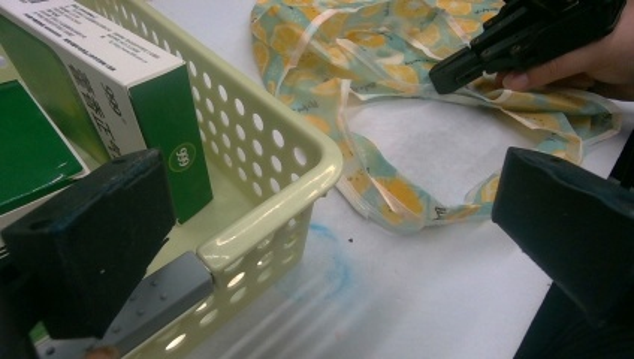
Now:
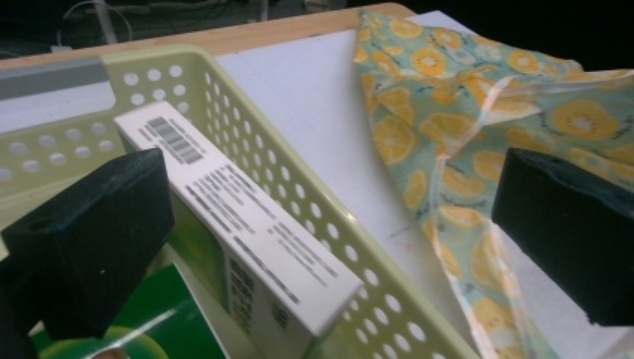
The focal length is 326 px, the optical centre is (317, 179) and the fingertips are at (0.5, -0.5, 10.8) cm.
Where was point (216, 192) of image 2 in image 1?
[55, 17]
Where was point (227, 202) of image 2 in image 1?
[64, 22]
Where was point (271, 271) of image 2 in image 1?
[94, 54]
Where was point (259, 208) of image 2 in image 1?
[96, 26]
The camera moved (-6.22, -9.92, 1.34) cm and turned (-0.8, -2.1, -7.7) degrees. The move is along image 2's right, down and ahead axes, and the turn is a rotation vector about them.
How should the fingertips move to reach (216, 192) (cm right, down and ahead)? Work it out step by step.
Same point in image 1: (55, 17)
Lens distortion: small
Without the rotation = (55, 17) rotated by (0.8, 2.1, 7.7) degrees = (96, -17)
Disparity in y = -17 − 192 = -209 px
Pixels from centre = -17 − 179 = -196 px
Depth = (focal length × move down − pixels from centre × move ahead) ÷ disparity = (326 × (-9.92) − (-196) × 1.34) ÷ (-209) = (-3233.92 − (-262.64)) ÷ (-209) = -2971.28 ÷ (-209) = 14.2 cm
Right of the camera = (x − centre x) × depth ÷ focal length = (216 − 317) × 14.2 ÷ 326 = -4.4 cm
Down from the camera = (y − centre y) × depth ÷ focal length = (192 − 179) × 14.2 ÷ 326 = 0.6 cm
From the fingertips = (right, down, depth) − fingertips = (-4.4, 0.6, 14.2) − (0.5, -0.5, 10.8) = (-4.9, 1.1, 3.4) cm
Would the fingertips close on that exact spot? no
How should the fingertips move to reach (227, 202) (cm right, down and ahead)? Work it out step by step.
Same point in image 1: (64, 22)
Lens distortion: small
Without the rotation = (64, 22) rotated by (0.8, 2.1, 7.7) degrees = (104, -11)
Disparity in y = -11 − 202 = -213 px
Pixels from centre = -11 − 179 = -190 px
Depth = (focal length × move down − pixels from centre × move ahead) ÷ disparity = (326 × (-9.92) − (-190) × 1.34) ÷ (-213) = (-3233.92 − (-254.6)) ÷ (-213) = -2979.32 ÷ (-213) = 14.0 cm
Right of the camera = (x − centre x) × depth ÷ focal length = (227 − 317) × 14.0 ÷ 326 = -3.9 cm
Down from the camera = (y − centre y) × depth ÷ focal length = (202 − 179) × 14.0 ÷ 326 = 1.0 cm
From the fingertips = (right, down, depth) − fingertips = (-3.9, 1.0, 14.0) − (0.5, -0.5, 10.8) = (-4.4, 1.5, 3.2) cm
Would the fingertips close on that exact spot? no
